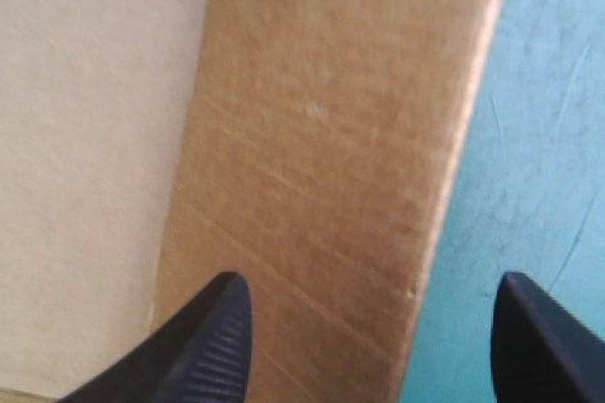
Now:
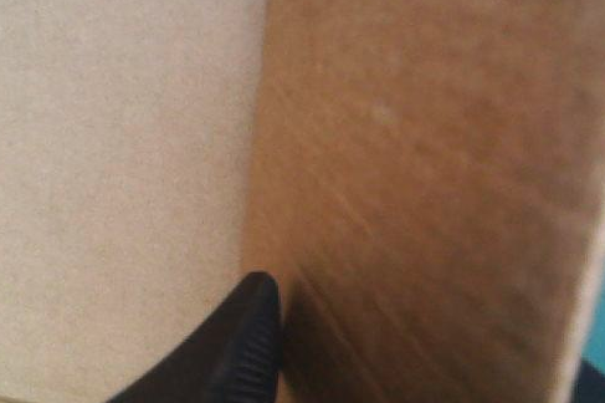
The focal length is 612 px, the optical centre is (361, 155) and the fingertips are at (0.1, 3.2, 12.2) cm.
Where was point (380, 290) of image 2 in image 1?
[310, 229]
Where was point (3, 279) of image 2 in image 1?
out of view
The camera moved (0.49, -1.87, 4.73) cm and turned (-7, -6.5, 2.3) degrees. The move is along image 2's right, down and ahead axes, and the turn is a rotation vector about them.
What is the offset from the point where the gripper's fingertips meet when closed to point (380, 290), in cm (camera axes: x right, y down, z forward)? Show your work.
Same point in image 1: (310, 229)
Lens distortion: small
Without the rotation = (310, 229) rotated by (7, 6.5, -2.3) degrees = (381, 154)
Parallax in y = 154 - 290 = -136 px
Pixels from centre = 154 - 155 = -1 px
Depth = (focal length * move down - pixels from centre * move ahead) / parallax = (612 * (-1.87) - (-1) * 4.73) / (-136) = (-1144.44 - (-4.73)) / (-136) = -1139.71 / (-136) = 8.4 cm
Right of the camera = (x - centre x) * depth / focal length = (380 - 361) * 8.4 / 612 = 0.3 cm
Down from the camera = (y - centre y) * depth / focal length = (290 - 155) * 8.4 / 612 = 1.9 cm
Offset = (right, down, depth) - fingertips = (0.3, 1.9, 8.4) - (0.1, 3.2, 12.2) = (0.2, -1.3, -3.8) cm
Between the fingers? no
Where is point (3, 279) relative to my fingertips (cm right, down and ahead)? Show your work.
Same point in image 1: out of view, so can't triangulate
Depth: about 18.2 cm
Right of the camera: about -10.5 cm
Down from the camera: about 3.6 cm
Offset = (right, down, depth) - fingertips = (-10.5, 3.6, 18.2) - (0.1, 3.2, 12.2) = (-10.6, 0.4, 6.0) cm
Between the fingers? no
